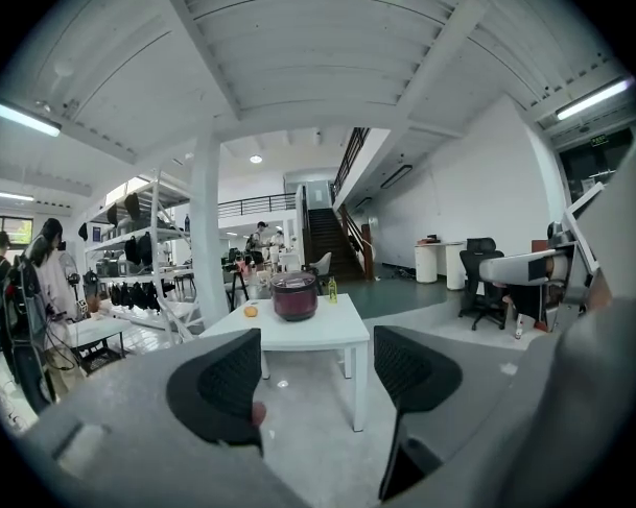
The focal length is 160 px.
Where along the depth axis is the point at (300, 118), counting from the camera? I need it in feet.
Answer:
4.7ft.
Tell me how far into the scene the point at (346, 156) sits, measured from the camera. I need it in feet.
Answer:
14.0ft.
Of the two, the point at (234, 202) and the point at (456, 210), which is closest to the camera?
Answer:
The point at (456, 210).
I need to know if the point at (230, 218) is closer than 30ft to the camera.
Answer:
Yes.
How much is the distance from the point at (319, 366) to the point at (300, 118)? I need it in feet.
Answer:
8.7ft.
